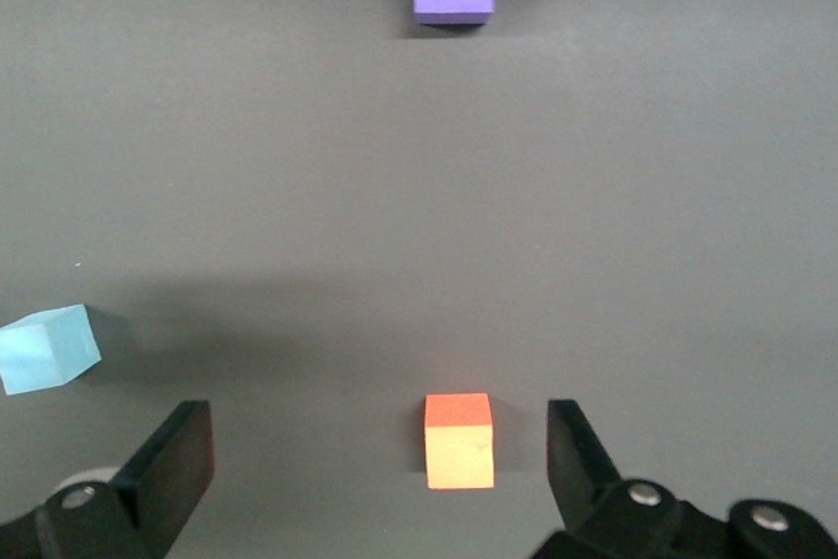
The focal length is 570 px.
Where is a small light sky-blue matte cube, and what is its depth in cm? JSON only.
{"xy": [42, 349], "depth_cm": 52.2}
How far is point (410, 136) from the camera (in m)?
0.530
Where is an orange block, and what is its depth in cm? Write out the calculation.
Pixel: (458, 426)
Opposite edges: (459, 394), (459, 488)
Size in the image = 488 − 394 = 94 px
True size ≈ 8.4 cm
Depth = focal length × true size ÷ size in the image = 570 × 8.4 ÷ 94 = 50.9 cm
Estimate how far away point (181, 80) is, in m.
0.532
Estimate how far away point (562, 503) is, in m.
0.134
